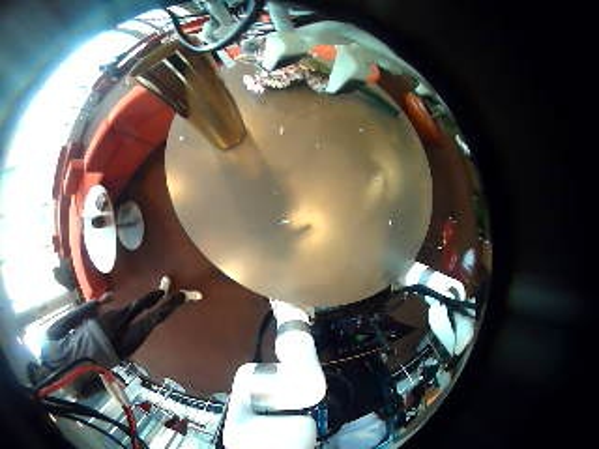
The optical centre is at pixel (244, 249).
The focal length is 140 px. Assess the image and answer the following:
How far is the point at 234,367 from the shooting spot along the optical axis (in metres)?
1.542

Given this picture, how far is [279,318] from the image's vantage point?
355 mm

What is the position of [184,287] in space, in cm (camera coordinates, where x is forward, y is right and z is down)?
(142.9, -63.9, 41.6)

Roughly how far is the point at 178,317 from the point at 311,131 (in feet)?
6.471

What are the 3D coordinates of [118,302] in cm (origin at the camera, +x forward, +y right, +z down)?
(189.7, -224.9, 96.3)

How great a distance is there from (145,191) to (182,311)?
57.92 inches

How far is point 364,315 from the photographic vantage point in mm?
354

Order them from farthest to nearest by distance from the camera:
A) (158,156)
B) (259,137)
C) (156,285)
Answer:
(156,285) → (158,156) → (259,137)

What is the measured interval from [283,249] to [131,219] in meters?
1.817

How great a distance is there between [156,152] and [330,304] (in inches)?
74.95

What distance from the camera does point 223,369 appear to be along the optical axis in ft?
5.271

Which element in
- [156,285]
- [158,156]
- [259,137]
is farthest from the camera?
[156,285]

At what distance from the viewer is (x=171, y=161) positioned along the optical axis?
34.5 cm

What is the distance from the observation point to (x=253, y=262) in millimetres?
358

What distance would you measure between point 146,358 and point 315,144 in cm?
399.7

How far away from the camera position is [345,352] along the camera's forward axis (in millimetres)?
325

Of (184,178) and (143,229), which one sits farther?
(143,229)

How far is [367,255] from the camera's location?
286 millimetres

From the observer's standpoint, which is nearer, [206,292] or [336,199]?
[336,199]

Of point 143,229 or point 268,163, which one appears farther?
point 143,229

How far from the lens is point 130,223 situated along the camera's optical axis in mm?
1347

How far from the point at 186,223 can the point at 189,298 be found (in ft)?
3.325

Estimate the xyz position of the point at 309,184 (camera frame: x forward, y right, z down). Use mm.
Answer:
(287, 154, -151)
